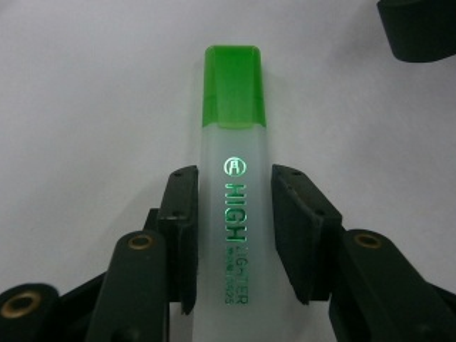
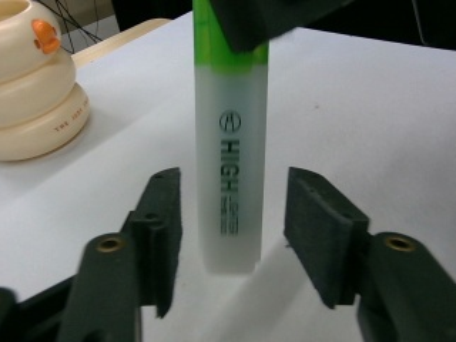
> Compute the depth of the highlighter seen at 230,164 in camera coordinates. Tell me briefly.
11.0 centimetres or so.
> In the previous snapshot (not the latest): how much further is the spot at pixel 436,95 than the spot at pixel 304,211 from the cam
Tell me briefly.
Looks like 7.0 centimetres.
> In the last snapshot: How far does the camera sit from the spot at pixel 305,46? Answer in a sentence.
It's about 37.2 centimetres away.
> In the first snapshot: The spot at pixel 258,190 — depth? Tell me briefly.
About 8.9 centimetres.
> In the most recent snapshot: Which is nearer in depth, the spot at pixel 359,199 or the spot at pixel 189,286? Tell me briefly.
Going with the spot at pixel 189,286.
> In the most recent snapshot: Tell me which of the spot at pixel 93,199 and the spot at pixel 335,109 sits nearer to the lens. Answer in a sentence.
It looks like the spot at pixel 93,199 is nearer.
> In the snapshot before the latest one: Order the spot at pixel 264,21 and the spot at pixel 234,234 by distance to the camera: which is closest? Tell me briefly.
The spot at pixel 234,234, by the look of it.
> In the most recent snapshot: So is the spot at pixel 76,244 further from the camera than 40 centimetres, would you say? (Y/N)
N
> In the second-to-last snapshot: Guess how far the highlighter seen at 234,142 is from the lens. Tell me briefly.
About 9.4 centimetres.
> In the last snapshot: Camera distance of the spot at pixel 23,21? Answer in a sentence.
That's 19.4 centimetres.
